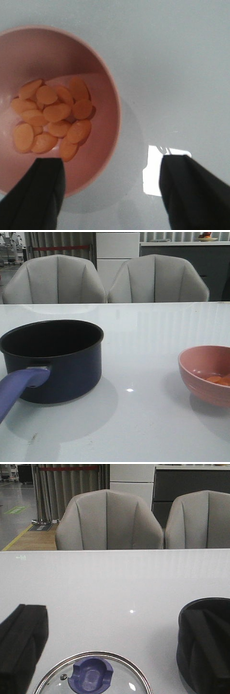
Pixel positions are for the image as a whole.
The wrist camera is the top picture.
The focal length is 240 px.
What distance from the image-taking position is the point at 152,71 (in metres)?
0.233

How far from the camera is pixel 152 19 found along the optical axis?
0.229 meters

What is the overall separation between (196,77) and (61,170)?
6.92 inches

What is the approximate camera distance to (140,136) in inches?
9.42

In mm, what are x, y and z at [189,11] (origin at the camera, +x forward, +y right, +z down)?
(227, 71, -98)

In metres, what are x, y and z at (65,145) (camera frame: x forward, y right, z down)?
(0.229, -0.048, 0.030)

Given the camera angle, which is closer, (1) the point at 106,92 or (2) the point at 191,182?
(2) the point at 191,182

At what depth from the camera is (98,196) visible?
247mm

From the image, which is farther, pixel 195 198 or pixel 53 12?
pixel 53 12

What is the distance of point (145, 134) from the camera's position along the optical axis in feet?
0.784

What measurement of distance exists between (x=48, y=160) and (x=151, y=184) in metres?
0.160

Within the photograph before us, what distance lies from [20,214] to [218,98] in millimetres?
210

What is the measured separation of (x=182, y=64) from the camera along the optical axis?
231mm

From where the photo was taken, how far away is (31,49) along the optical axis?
0.200 meters

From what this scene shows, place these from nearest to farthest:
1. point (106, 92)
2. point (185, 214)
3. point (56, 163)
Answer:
point (185, 214), point (56, 163), point (106, 92)

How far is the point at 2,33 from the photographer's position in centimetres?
18.0

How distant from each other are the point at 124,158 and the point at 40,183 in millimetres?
159
